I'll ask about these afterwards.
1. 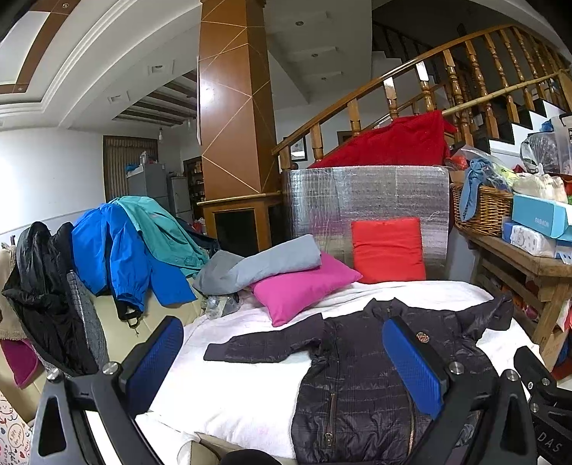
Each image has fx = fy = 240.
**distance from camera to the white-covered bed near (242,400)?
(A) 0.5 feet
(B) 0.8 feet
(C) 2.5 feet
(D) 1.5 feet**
D

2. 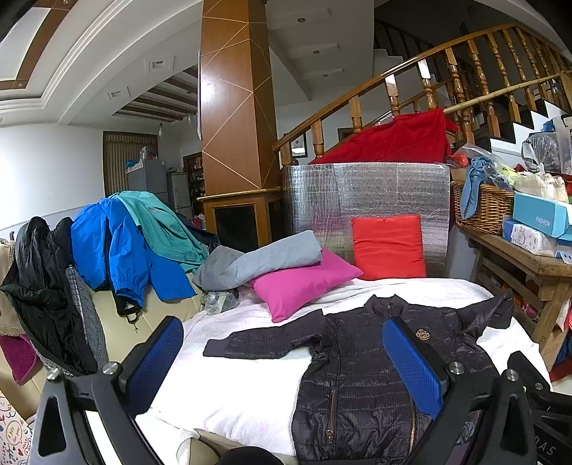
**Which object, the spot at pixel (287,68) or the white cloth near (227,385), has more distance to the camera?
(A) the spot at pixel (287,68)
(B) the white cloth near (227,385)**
A

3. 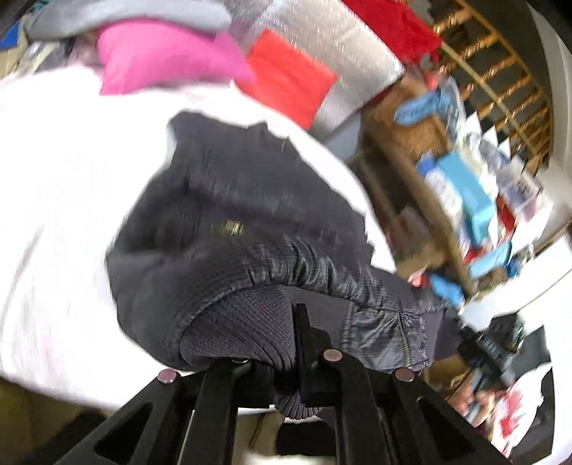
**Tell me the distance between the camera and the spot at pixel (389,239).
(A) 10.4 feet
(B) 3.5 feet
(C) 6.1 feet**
B

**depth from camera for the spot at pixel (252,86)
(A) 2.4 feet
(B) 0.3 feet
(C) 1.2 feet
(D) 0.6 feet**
A

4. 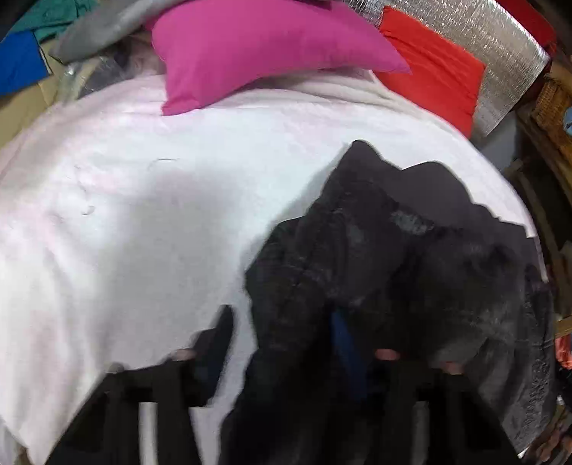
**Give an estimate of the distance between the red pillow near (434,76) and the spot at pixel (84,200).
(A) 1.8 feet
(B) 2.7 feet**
B

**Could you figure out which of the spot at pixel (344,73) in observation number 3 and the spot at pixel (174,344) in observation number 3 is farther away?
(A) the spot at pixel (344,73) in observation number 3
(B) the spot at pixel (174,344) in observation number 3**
A

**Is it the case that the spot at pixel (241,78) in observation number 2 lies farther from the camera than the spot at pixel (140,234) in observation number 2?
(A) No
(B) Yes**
B

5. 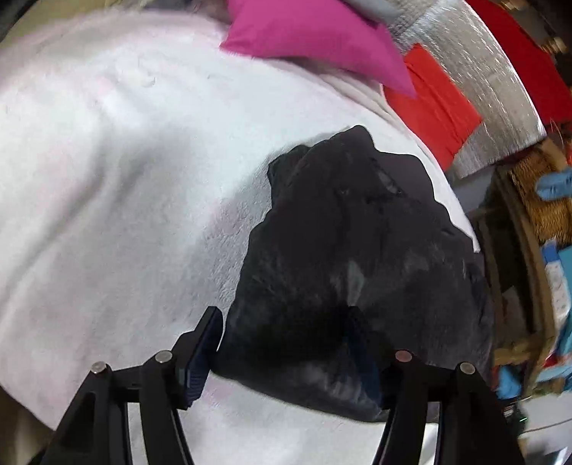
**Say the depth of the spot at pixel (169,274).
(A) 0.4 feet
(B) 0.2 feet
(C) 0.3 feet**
A

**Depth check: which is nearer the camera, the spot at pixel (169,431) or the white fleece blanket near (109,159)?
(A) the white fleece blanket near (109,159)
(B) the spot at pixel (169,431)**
B

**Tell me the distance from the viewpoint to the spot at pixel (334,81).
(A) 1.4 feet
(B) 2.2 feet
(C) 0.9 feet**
A

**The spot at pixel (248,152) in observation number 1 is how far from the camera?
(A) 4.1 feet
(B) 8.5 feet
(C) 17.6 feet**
A

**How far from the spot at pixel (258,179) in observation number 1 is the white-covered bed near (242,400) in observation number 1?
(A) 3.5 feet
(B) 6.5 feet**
A

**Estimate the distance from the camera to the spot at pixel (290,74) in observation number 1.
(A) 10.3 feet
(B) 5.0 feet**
A

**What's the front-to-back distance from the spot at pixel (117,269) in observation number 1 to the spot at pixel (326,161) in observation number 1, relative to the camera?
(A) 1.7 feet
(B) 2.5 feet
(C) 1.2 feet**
B

